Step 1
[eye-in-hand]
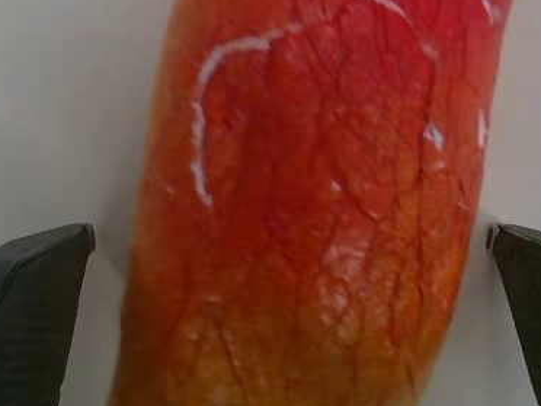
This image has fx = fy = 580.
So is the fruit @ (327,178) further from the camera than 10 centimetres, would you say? no
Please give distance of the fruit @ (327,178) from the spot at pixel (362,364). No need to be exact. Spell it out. two centimetres
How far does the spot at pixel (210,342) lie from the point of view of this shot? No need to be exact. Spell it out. seven centimetres
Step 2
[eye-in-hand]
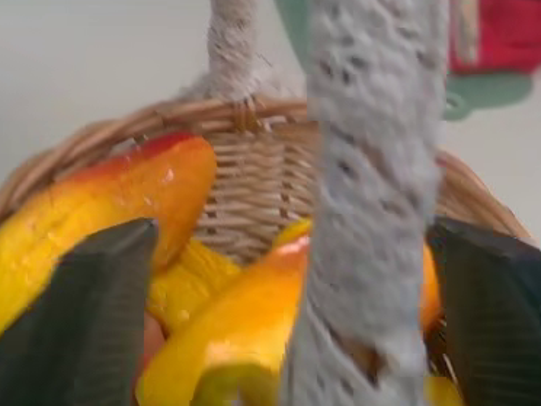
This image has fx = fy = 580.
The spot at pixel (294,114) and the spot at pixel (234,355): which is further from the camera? the spot at pixel (294,114)
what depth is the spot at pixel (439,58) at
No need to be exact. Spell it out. eight centimetres
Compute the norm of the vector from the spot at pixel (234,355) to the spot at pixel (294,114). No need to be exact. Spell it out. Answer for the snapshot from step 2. twelve centimetres
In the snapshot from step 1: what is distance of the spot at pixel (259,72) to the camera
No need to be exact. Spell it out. seven centimetres
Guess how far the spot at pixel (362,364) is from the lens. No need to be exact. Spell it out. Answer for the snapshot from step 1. seven centimetres
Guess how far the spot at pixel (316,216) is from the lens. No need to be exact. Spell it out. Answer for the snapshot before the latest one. seven centimetres
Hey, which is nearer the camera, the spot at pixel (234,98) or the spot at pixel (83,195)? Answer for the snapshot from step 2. the spot at pixel (83,195)
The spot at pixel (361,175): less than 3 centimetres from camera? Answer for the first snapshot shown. no
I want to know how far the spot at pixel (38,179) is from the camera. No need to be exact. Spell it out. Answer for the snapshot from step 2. twenty-two centimetres
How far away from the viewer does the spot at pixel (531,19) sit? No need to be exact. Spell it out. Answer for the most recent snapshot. fifty-six centimetres
